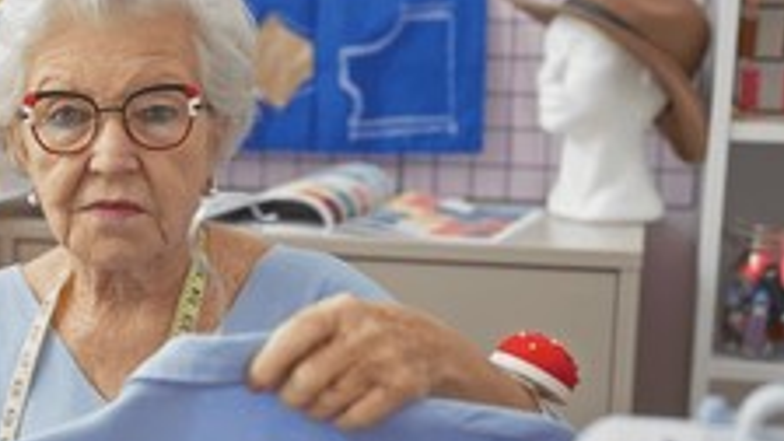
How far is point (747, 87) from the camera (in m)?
2.669
